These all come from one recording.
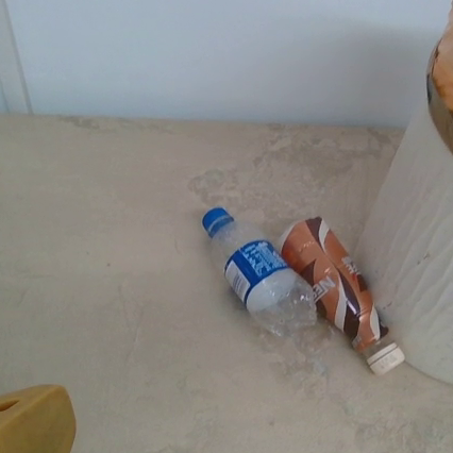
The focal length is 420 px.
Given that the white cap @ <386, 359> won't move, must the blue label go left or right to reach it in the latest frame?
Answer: right
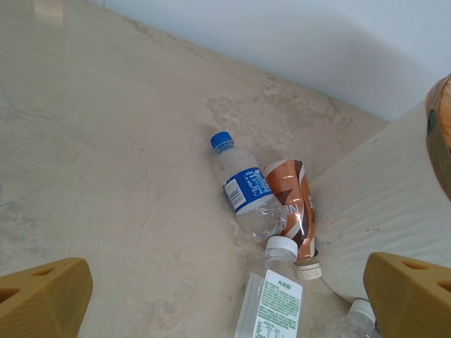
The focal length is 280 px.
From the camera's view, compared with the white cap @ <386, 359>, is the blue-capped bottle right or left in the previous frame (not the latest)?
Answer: left
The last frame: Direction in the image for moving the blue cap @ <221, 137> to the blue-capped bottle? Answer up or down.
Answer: down
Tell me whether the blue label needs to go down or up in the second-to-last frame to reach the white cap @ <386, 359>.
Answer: down
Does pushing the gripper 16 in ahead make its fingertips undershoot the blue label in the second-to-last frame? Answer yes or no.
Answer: No
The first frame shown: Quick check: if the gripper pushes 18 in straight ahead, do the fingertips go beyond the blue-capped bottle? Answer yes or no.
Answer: Yes
